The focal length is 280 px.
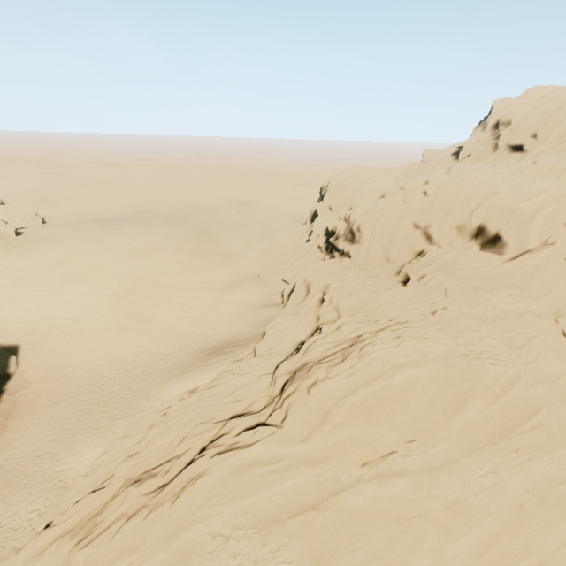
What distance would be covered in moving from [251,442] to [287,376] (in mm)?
4683

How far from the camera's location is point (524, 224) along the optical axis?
21.6 m

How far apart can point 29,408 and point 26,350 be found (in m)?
6.09

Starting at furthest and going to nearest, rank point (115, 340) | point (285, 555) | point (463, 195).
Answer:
point (115, 340) → point (463, 195) → point (285, 555)

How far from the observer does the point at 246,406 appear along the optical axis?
54.5ft

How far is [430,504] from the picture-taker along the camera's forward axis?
11055 mm

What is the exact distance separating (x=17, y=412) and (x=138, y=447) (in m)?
13.9

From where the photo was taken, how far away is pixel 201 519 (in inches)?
417

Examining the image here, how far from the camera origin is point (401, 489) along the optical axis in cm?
1104

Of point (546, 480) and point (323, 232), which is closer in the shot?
point (546, 480)

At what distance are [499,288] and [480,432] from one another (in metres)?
12.6

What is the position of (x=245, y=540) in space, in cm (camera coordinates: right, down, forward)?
(-135, 927, 1017)

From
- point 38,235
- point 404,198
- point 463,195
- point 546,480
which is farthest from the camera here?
point 38,235

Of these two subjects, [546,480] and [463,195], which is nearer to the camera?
[546,480]

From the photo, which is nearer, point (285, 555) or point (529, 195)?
point (285, 555)

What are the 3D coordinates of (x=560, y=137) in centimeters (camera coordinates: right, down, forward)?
(2526, -1325, 2578)

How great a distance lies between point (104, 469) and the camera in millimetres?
19094

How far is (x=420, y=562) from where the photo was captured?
1045cm

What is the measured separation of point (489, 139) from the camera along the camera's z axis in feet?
103

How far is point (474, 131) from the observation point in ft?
111

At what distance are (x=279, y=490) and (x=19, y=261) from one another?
41.9m

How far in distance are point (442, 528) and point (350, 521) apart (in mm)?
3646

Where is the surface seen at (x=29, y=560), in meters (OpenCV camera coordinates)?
(-12.53, 13.72, 14.00)
